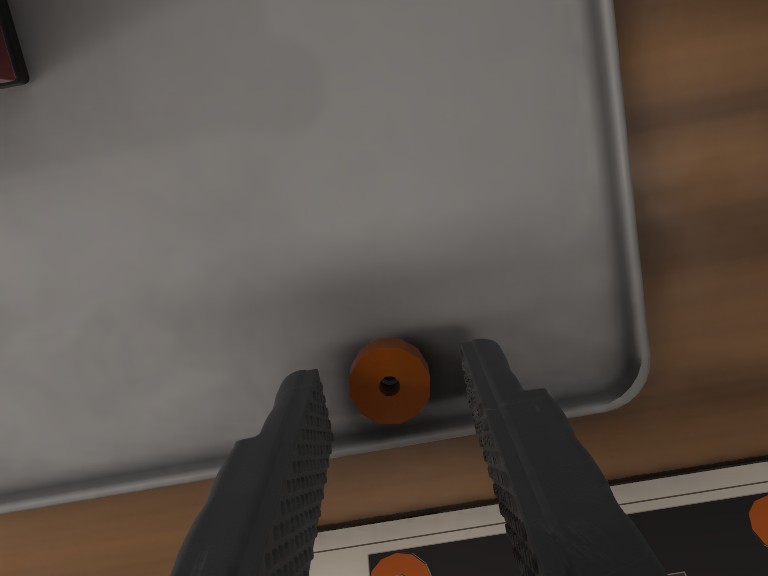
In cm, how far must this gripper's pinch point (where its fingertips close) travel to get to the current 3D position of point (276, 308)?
4.8

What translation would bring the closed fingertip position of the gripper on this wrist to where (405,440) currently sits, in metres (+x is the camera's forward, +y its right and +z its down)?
(0.010, 0.003, 0.017)

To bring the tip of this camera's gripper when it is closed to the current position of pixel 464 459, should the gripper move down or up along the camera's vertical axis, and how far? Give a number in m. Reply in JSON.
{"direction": "down", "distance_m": 0.028}

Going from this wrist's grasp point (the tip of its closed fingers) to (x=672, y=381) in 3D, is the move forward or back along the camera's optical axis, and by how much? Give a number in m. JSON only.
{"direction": "forward", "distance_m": 0.021}

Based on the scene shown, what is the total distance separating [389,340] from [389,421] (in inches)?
1.01

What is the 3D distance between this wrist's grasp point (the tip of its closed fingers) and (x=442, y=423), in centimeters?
2.4

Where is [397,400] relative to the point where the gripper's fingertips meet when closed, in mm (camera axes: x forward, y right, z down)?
(4, 1, 4)

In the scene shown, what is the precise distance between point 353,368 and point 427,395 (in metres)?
0.025

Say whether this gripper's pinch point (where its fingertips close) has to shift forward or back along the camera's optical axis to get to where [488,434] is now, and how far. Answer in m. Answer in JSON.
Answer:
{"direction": "back", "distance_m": 0.055}

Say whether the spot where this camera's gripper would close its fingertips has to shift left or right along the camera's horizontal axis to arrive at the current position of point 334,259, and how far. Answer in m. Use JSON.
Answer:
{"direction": "left", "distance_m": 0.020}

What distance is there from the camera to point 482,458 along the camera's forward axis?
23.4 centimetres

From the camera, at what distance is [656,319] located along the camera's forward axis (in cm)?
22.2

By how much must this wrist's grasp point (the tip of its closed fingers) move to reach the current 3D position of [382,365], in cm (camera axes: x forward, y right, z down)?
(0.2, -0.4, -0.8)

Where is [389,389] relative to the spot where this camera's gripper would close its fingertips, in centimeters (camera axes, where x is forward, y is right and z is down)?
(1.0, -0.2, 0.1)

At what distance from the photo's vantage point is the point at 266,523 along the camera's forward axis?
12.2 centimetres

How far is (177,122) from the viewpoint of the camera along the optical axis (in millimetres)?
205

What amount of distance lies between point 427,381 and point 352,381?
0.077 ft

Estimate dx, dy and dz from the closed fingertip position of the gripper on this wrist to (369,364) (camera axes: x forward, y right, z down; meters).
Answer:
(0.002, -0.008, -0.008)

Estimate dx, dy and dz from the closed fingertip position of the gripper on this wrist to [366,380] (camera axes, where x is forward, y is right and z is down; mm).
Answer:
(3, -9, -3)

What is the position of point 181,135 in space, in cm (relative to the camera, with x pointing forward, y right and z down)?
(20.6, -6.3, -4.7)
